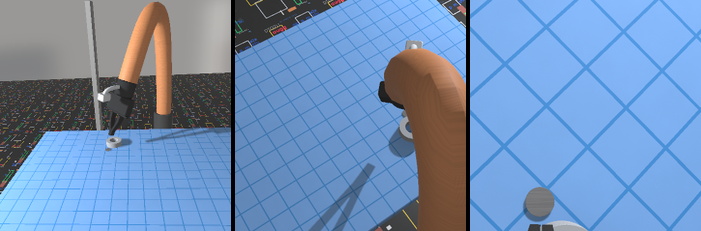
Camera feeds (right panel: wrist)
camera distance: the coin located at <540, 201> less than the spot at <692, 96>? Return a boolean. True
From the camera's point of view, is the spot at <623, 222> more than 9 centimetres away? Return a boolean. True
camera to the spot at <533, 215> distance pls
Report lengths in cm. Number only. 18.8
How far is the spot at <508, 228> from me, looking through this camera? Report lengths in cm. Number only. 18.1
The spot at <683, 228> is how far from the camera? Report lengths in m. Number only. 0.214
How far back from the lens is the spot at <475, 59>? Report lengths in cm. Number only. 20.4
